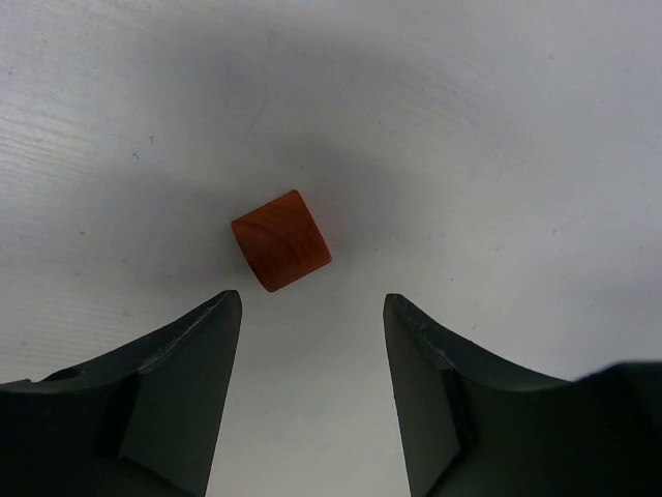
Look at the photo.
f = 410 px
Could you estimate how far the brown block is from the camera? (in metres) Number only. 0.154
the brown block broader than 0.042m No.
